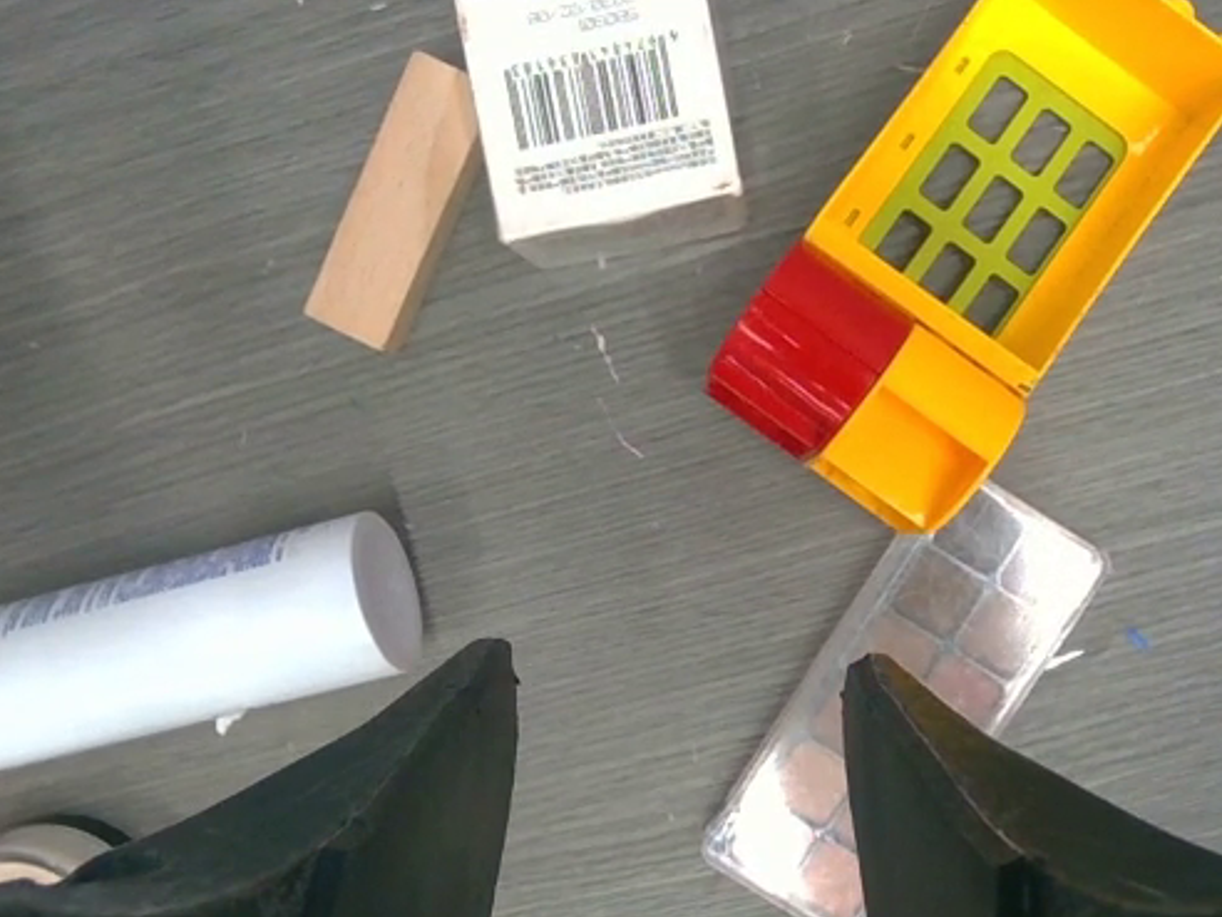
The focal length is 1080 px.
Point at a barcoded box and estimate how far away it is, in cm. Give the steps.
Pixel: (589, 43)
Edges: (480, 132), (721, 85)
Apparent span = √((721 − 480)² + (132 − 85)²) = 246 px
Actual span ≈ 5.6 cm
Depth = focal length × actual span / apparent span = 1080 × 5.6 / 246 = 24.6 cm
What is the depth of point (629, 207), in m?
0.245
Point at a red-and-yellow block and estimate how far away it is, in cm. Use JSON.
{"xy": [897, 336], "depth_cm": 23.4}
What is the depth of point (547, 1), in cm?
24.0
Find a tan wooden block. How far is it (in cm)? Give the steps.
Pixel: (398, 212)
Edges: (358, 183), (452, 223)
Apparent span = √((452 − 358)² + (223 − 183)²) = 102 px
Actual span ≈ 2.7 cm
Depth = focal length × actual span / apparent span = 1080 × 2.7 / 102 = 28.6 cm
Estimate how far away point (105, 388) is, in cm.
30.3
